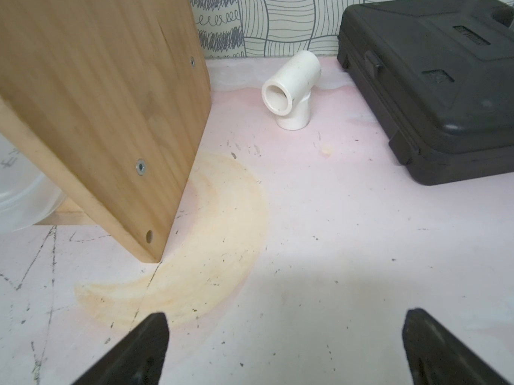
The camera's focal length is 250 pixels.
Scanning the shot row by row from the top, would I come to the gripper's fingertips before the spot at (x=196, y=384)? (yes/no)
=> yes
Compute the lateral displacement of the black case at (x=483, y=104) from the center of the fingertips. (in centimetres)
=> 14.1 cm right
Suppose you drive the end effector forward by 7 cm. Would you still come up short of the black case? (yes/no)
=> yes
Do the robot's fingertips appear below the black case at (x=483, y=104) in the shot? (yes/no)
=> yes
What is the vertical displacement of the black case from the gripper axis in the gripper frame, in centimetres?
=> 5.3 cm up
